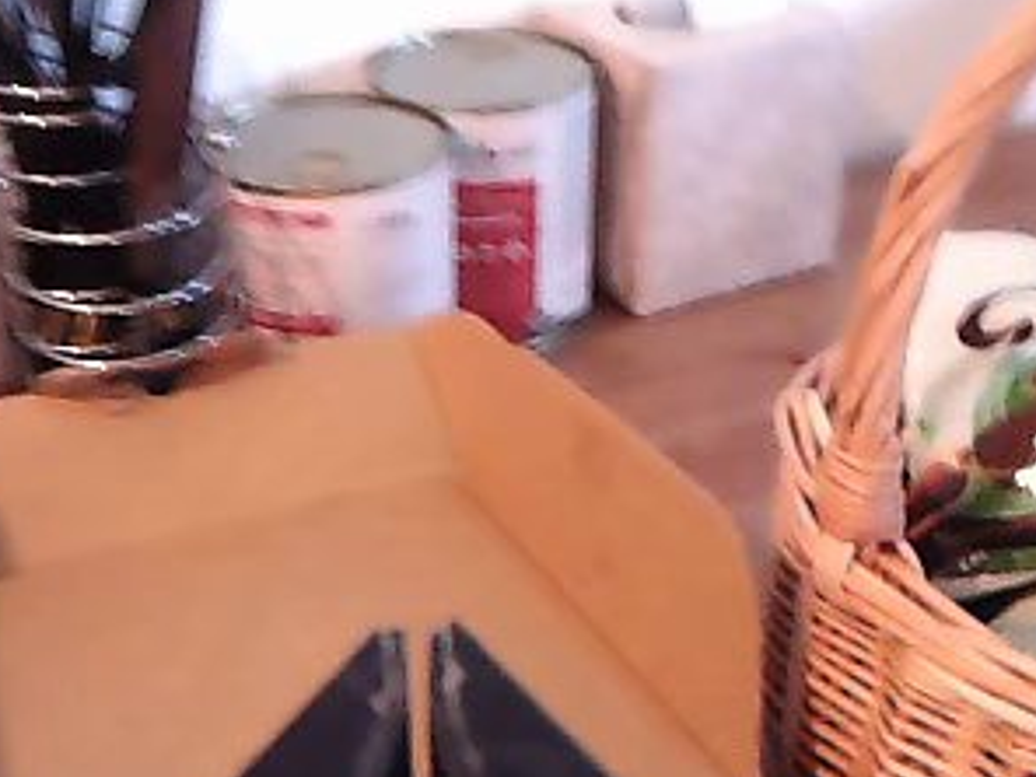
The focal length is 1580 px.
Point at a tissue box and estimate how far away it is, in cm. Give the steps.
Pixel: (726, 120)
Endpoints: (599, 161), (849, 95)
Size in pixels = √((849 - 599)² + (161 - 95)²) = 259 px
Real size ≈ 12.1 cm
Depth = focal length × real size / size in pixels = 1580 × 12.1 / 259 = 73.8 cm
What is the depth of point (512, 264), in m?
0.697
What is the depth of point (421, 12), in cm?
73.9
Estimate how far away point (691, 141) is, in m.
0.706
